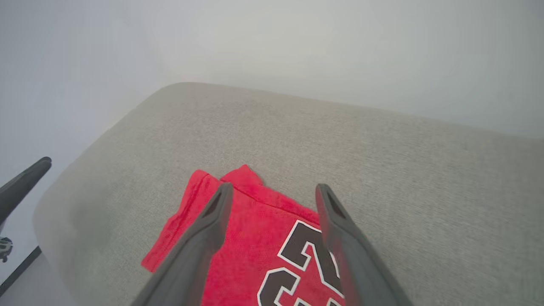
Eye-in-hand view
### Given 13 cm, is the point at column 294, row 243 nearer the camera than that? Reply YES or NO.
NO

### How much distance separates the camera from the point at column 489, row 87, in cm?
39.5 cm

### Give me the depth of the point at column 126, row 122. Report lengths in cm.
53.1 cm

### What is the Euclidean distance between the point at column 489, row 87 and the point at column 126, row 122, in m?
0.811 m

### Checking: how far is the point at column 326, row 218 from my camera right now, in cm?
8.9 cm

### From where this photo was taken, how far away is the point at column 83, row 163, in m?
0.463 m

